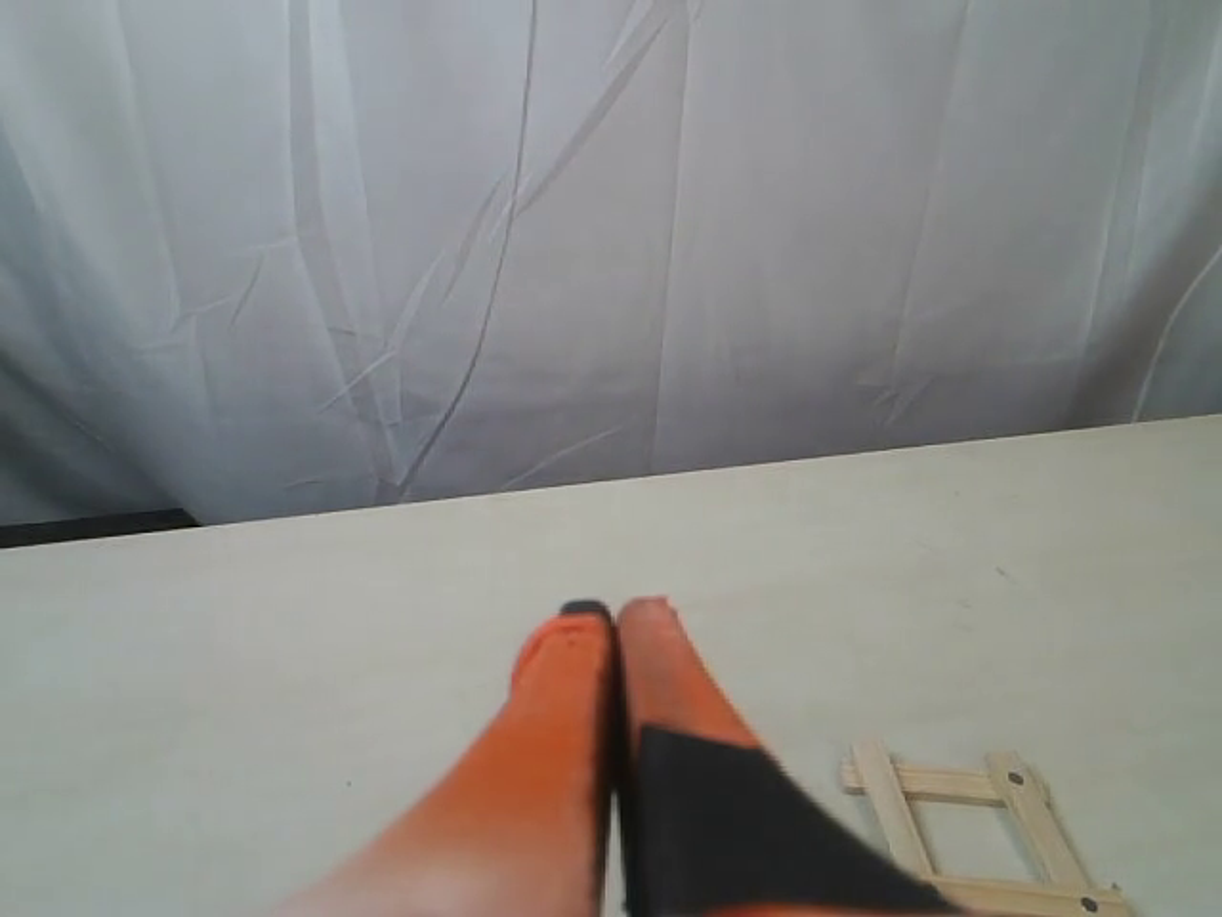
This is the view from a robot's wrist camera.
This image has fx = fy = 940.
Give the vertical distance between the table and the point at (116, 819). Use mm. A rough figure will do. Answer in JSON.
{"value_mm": 0}

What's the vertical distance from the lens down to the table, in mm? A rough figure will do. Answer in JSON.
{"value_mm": 410}

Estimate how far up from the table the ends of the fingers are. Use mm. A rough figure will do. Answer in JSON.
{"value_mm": 326}

